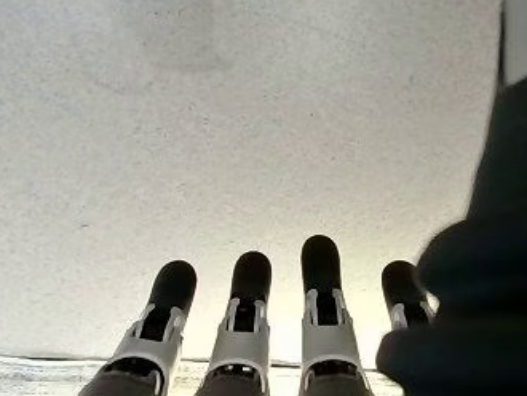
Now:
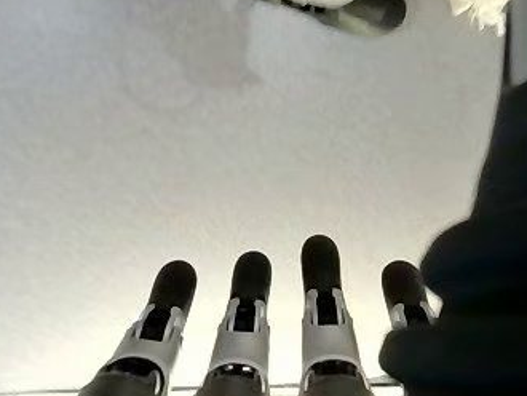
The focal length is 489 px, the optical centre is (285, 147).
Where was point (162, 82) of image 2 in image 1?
[341, 71]
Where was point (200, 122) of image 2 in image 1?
[371, 112]
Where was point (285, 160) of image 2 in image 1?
[445, 156]
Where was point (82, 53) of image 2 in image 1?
[270, 37]
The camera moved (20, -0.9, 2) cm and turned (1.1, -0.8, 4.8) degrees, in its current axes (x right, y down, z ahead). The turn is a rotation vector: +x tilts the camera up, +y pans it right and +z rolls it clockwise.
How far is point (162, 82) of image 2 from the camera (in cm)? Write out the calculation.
Same point in image 1: (341, 71)
Lens distortion: small
With the camera's turn undone = (341, 71) rotated by (-1.1, 0.8, -4.8) degrees = (342, 76)
Disparity in x = 342 - 162 = 180 px
Pixels from centre = 342 - 285 = 57 px
Depth = (focal length × move right - pixels from centre × move ahead) / disparity = (489 × 20 - 57 × 2) / 180 = (9780 - 114) / 180 = 9666 / 180 = 53.7 cm
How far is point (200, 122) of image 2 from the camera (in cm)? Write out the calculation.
Same point in image 1: (371, 112)
Lens distortion: small
With the camera's turn undone = (371, 112) rotated by (-1.1, 0.8, -4.8) degrees = (375, 114)
Disparity in x = 375 - 200 = 175 px
Pixels from centre = 375 - 285 = 90 px
Depth = (focal length × move right - pixels from centre × move ahead) / disparity = (489 × 20 - 90 × 2) / 175 = (9780 - 180) / 175 = 9600 / 175 = 54.9 cm
